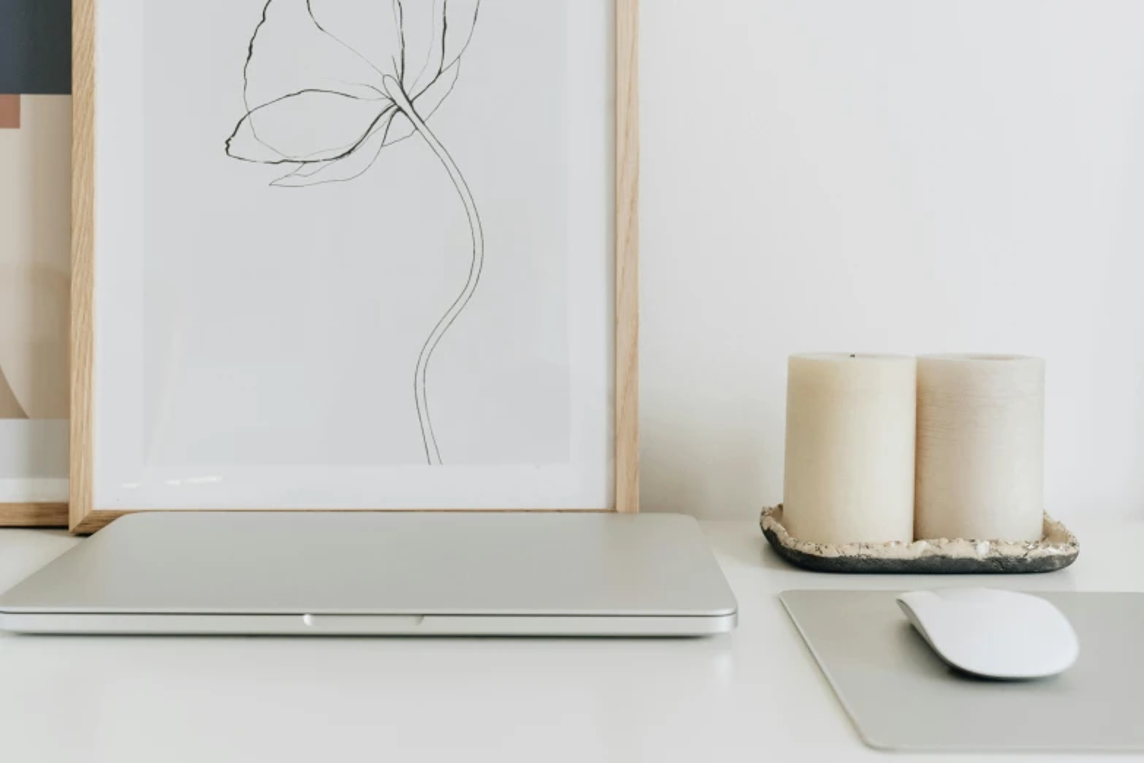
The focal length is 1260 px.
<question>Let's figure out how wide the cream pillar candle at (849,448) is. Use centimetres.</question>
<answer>The width across the cream pillar candle at (849,448) works out to 8.3 cm.</answer>
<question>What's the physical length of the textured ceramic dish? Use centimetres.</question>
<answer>Tip to tip, the textured ceramic dish measures about 19.8 cm.</answer>
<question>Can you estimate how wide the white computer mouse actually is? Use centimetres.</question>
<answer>Width-wise, the white computer mouse comes in at 4.6 cm.</answer>
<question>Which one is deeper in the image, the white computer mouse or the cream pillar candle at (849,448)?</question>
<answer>Between the white computer mouse and the cream pillar candle at (849,448), the one that lies farther from the camera is the cream pillar candle.</answer>
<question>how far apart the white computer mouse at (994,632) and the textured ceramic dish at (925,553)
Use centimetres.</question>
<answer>The estimated distance from the textured ceramic dish at (925,553) to the white computer mouse at (994,632) is 16.1 cm.</answer>
